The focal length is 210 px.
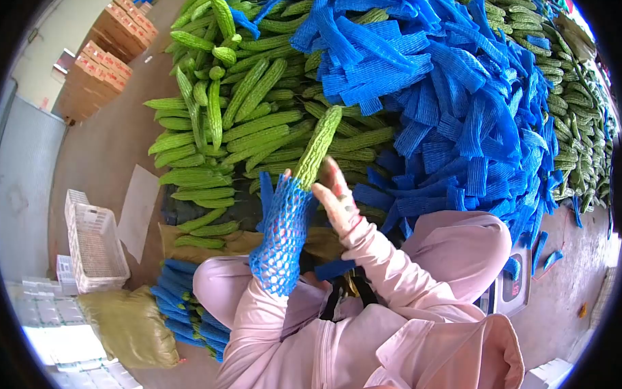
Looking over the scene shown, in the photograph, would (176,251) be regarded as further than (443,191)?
Yes

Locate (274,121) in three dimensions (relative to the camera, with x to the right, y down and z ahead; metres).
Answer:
(-0.116, -0.233, 0.631)

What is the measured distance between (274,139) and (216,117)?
0.210m

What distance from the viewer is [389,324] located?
0.252 metres

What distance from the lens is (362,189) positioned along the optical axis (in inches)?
24.18

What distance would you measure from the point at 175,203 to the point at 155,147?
36.4 centimetres

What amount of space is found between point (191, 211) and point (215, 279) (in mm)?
637

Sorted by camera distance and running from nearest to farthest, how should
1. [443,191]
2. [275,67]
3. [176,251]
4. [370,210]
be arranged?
[443,191], [275,67], [370,210], [176,251]

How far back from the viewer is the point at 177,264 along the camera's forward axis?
80.8 cm

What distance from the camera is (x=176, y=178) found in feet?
2.365

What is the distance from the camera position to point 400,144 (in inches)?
19.68

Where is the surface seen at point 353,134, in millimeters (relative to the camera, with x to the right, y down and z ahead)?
(129, -182, 609)

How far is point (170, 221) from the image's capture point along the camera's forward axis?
2.857ft

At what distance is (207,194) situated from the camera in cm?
78.3

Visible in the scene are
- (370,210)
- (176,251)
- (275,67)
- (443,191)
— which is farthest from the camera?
(176,251)

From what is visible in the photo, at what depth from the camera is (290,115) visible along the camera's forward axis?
0.637 m

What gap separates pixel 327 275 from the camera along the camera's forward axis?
61.7cm

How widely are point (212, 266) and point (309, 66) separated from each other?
1.991 ft

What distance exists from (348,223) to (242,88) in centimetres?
53.0

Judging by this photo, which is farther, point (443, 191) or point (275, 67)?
point (275, 67)

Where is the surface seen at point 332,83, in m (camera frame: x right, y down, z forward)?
(0.052, -0.270, 0.456)

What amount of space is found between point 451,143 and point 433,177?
0.338 ft
